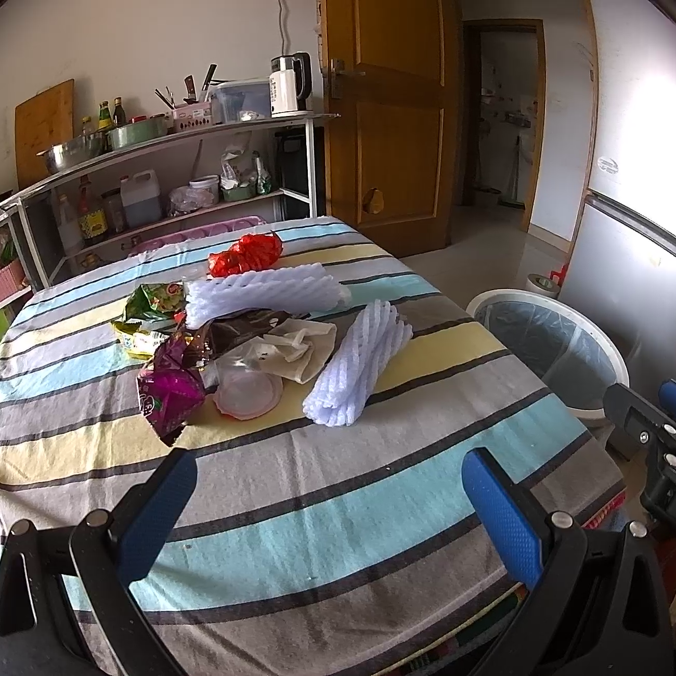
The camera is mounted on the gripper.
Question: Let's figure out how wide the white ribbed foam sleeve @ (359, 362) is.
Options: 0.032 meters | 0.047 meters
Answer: 0.032 meters

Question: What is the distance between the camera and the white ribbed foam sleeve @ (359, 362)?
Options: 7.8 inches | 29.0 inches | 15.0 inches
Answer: 7.8 inches

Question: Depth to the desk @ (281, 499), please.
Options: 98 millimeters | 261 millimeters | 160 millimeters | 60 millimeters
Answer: 160 millimeters

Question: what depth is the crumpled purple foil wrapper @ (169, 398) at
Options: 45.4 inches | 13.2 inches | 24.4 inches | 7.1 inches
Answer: 7.1 inches

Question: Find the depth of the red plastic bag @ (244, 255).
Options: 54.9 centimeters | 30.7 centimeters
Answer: 30.7 centimeters

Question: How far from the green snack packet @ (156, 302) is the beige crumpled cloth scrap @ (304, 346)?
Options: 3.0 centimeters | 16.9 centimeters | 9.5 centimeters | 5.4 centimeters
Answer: 16.9 centimeters

